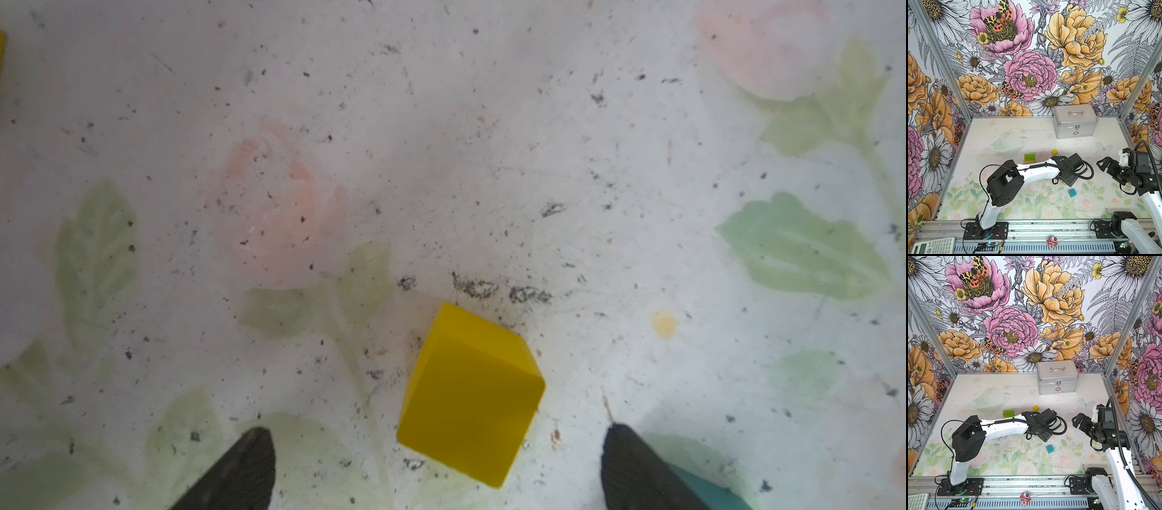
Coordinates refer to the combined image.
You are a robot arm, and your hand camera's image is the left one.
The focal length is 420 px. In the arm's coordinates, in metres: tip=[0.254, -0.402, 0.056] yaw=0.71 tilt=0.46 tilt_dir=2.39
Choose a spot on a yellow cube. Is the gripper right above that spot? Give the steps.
Yellow cube: pixel (468, 398)
Where the gripper would land: (438, 431)
Offset right in the picture ≈ 0.007 m
Offset up in the picture ≈ 0.007 m
Picture right, in the arm's axes = (cos(yaw), sin(yaw)) = (cos(0.71), sin(0.71)) = (0.758, 0.652)
Picture up, in the arm's axes = (-sin(yaw), cos(yaw)) = (-0.652, 0.758)
Move = offset right × picture right + offset up × picture up = 0.007 × (0.758, 0.652) + 0.007 × (-0.652, 0.758) = (0.001, 0.010) m
Target = tip + move = (0.254, -0.402) + (0.001, 0.010) = (0.255, -0.392) m
Length of the move = √(0.001² + 0.010²) = 0.010 m
Lined up (within 0.02 m)? 0.010 < 0.02, so yes
